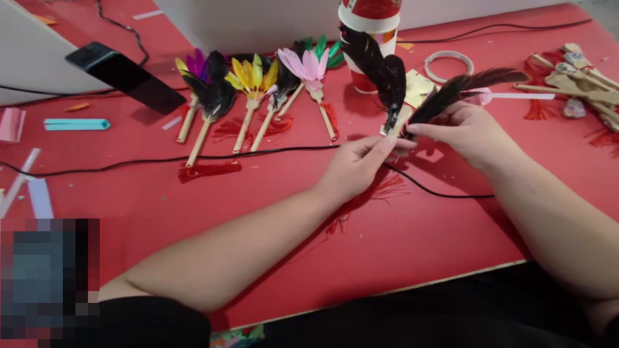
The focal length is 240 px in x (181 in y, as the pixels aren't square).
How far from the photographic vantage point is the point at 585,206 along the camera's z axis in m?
0.200

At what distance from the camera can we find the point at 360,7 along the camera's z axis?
9.26 inches

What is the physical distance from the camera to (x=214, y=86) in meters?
0.468

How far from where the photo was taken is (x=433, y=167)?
34.1 centimetres

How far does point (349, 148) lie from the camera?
11.63 inches

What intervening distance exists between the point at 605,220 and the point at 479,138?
172 mm

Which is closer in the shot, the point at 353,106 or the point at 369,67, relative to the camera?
the point at 369,67

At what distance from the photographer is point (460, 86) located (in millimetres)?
242

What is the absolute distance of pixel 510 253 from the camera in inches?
10.92

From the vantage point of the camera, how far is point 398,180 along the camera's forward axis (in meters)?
0.344

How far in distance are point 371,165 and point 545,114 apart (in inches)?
13.59

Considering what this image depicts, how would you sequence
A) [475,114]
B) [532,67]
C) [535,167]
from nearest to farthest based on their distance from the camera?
[535,167]
[475,114]
[532,67]

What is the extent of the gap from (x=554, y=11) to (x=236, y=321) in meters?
0.892

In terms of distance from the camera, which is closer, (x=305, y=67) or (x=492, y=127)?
(x=492, y=127)

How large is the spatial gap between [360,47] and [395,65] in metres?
0.041

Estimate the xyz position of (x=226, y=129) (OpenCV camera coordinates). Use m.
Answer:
(-0.134, -0.100, 0.452)

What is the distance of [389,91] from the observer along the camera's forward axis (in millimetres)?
242

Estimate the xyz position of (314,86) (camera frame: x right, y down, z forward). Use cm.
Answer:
(1.3, -20.6, 43.0)

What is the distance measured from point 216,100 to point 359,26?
0.991 ft

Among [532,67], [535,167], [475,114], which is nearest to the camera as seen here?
[535,167]

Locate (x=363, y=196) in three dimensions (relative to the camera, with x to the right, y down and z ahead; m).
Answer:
(0.082, 0.045, 0.348)

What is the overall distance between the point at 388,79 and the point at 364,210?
0.229 m

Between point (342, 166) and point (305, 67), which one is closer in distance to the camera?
point (342, 166)
